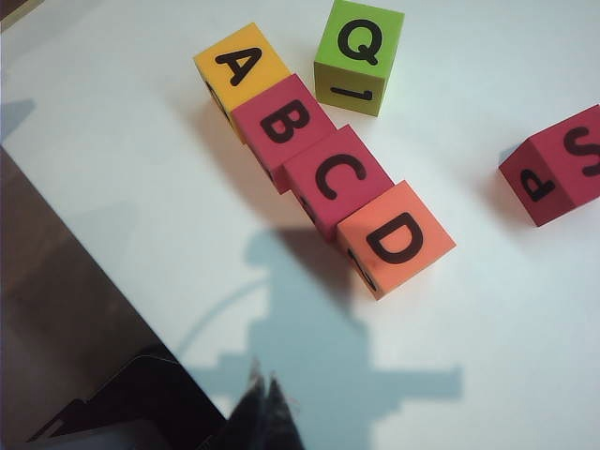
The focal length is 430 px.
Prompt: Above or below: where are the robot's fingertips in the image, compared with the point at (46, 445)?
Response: Above.

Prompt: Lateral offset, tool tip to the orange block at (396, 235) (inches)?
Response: 2.3 in to the right.

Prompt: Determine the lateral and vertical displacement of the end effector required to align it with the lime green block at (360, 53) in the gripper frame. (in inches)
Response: 1.6 in to the right, 1.2 in up.

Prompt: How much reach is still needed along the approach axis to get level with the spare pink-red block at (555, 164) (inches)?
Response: 6.9 in.

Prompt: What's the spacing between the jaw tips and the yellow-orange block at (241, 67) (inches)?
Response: 9.4 in.

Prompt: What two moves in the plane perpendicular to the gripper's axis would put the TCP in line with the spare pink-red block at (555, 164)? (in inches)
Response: 6.0 in to the right, 0.8 in down.

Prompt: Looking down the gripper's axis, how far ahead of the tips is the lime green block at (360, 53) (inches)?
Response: 9.3 in.

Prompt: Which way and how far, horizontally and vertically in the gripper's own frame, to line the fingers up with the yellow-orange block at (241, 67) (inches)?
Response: 1.5 in to the left, 0.8 in up.

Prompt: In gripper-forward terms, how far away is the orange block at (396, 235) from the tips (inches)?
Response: 5.8 in.

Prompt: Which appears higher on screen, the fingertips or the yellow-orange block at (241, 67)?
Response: The yellow-orange block at (241, 67).

